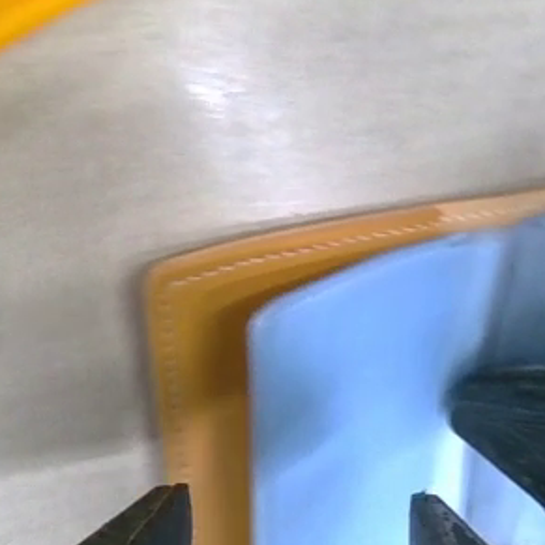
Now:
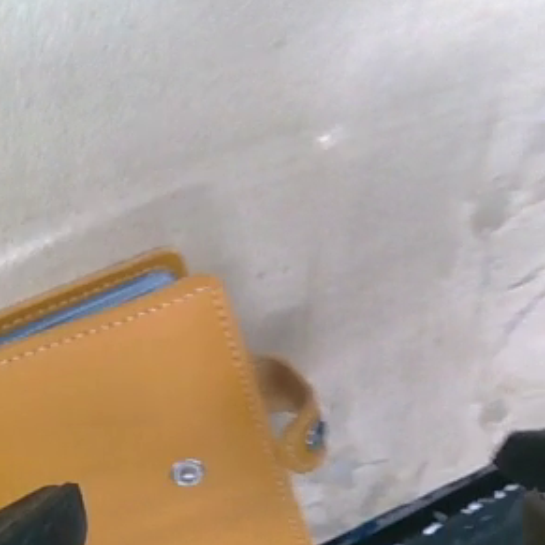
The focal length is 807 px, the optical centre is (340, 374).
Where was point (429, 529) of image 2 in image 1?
out of view
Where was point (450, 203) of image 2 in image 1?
out of view
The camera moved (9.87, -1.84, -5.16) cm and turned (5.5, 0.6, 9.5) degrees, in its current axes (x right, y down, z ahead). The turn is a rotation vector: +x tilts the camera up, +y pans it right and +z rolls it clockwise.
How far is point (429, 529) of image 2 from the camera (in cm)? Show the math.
Same point in image 1: out of view, so can't triangulate
Depth ≈ 31.5 cm
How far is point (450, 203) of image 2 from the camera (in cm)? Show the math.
Same point in image 1: out of view, so can't triangulate
Depth ≈ 25.7 cm
